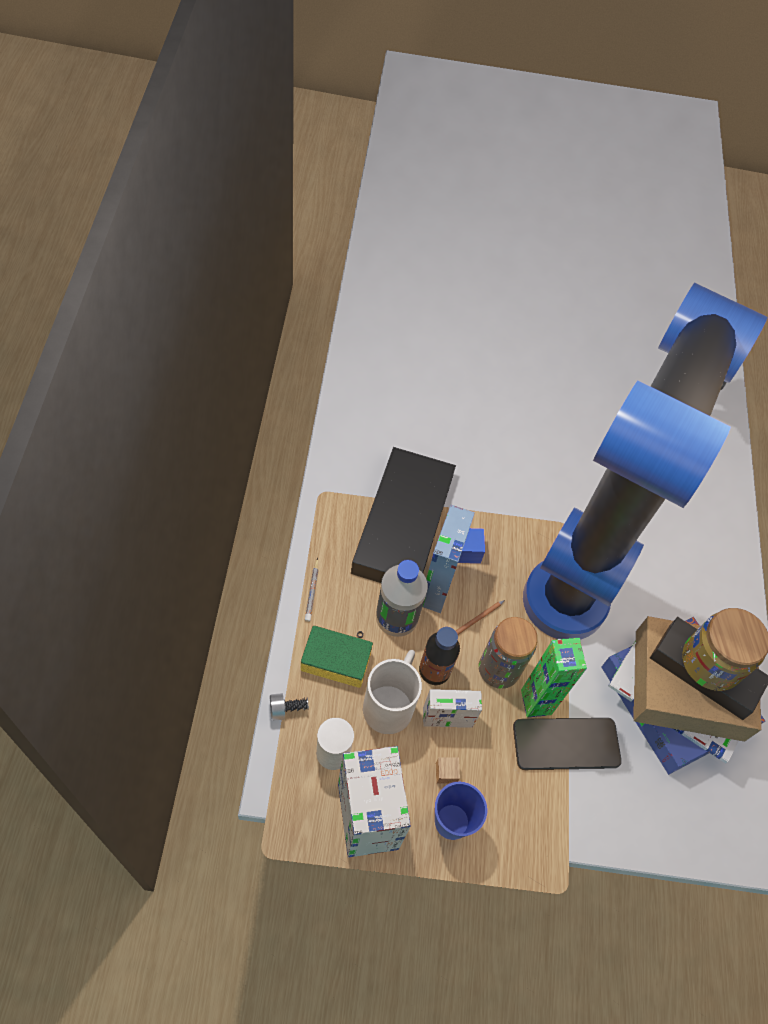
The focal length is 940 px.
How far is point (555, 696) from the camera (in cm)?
132.8
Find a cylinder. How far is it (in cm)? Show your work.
Location: (333, 742)
Opposite edges: (317, 742), (351, 745)
Size in pixels = sqrt((351 - 317)**2 + (745 - 742)**2) = 34 px
Physical size ~ 4.6 cm
Distance from the camera = focal length * physical size / size in pixels = 940 * 4.6 / 34 = 127.2 cm
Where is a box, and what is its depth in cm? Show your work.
Location: (452, 708)
Opposite edges: (423, 707), (481, 709)
Size in pixels = sqrt((481 - 423)**2 + (709 - 707)**2) = 58 px
Physical size ~ 8.2 cm
Distance from the camera = focal length * physical size / size in pixels = 940 * 8.2 / 58 = 132.9 cm
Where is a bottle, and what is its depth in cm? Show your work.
Location: (401, 599)
Opposite edges: (380, 594), (423, 602)
Size in pixels = sqrt((423 - 380)**2 + (602 - 594)**2) = 44 px
Physical size ~ 6.3 cm
Distance from the camera = focal length * physical size / size in pixels = 940 * 6.3 / 44 = 134.6 cm
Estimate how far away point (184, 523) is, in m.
1.750
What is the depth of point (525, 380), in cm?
172.7
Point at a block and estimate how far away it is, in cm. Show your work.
Location: (473, 547)
Opposite edges: (469, 562), (480, 529)
Size in pixels = sqrt((480 - 469)**2 + (562 - 529)**2) = 35 px
Physical size ~ 5.5 cm
Distance from the camera = focal length * physical size / size in pixels = 940 * 5.5 / 35 = 147.7 cm
